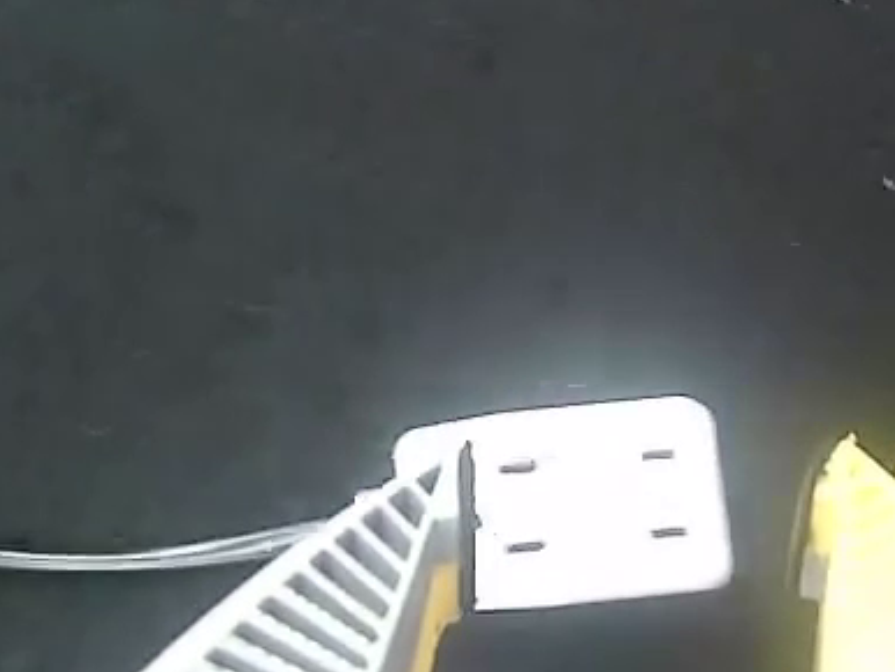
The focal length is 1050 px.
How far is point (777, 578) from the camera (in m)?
0.185
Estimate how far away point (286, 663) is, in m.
0.088
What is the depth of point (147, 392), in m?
0.182
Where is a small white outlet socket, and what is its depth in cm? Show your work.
Position in the image: (587, 501)
Opposite edges: (551, 408), (574, 604)
Size in the image = √((574 − 551)² + (604 − 408)²) = 197 px
Actual size ≈ 3.1 cm
Depth = focal length × actual size ÷ size in the image = 1050 × 3.1 ÷ 197 = 16.5 cm
